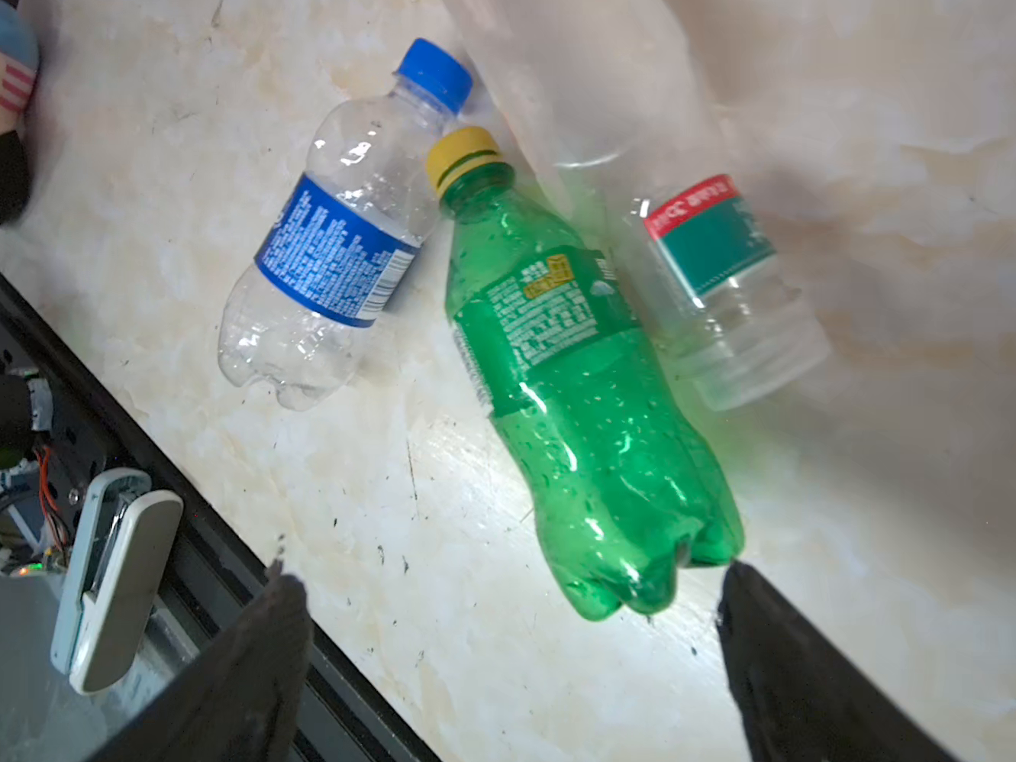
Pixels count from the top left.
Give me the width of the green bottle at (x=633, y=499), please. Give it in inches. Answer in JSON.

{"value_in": 2}

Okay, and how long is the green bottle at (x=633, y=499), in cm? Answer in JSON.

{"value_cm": 16}

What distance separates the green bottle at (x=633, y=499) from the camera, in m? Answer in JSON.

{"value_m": 0.15}

